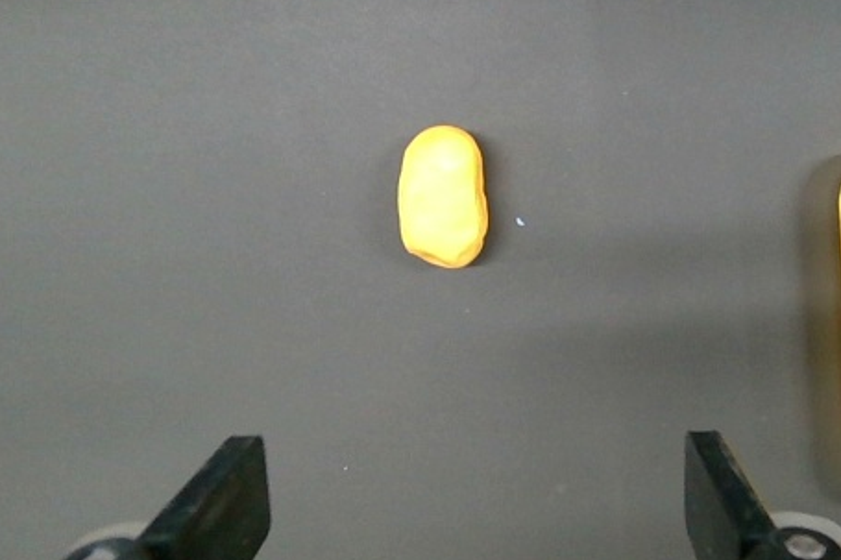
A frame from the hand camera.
How far are you from the potato? Measure from the fingertips.
(A) 0.431 m
(B) 0.296 m
Answer:
B
